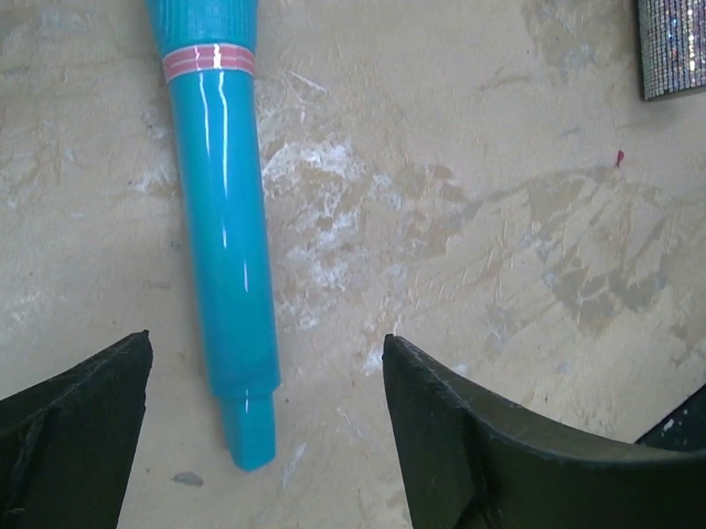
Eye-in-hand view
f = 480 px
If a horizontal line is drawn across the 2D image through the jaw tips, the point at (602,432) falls below it.
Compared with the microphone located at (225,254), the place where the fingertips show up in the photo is lower.
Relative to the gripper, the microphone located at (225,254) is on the left.
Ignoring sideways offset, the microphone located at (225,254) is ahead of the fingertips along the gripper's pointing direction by 5.0cm.
